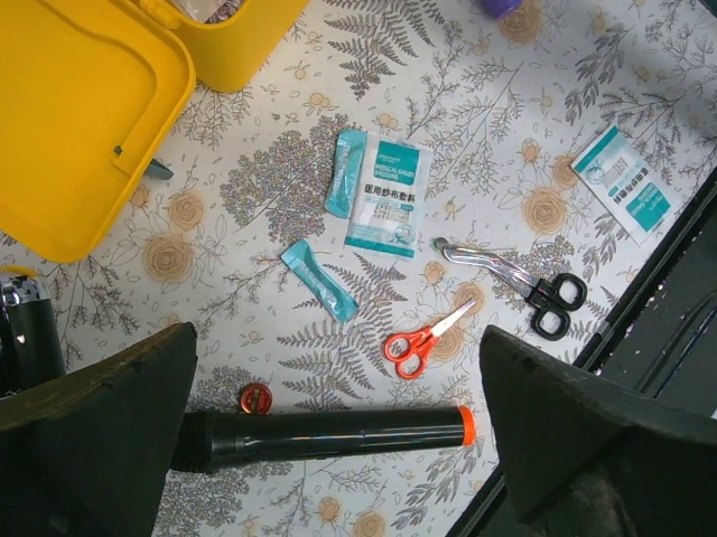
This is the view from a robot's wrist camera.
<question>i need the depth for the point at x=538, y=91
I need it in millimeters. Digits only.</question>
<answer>436</answer>
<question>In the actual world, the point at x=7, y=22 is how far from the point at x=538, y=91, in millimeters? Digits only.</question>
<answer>404</answer>
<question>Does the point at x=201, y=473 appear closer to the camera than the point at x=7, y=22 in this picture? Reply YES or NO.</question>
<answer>NO.</answer>
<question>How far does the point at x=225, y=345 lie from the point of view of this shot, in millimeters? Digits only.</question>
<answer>389</answer>
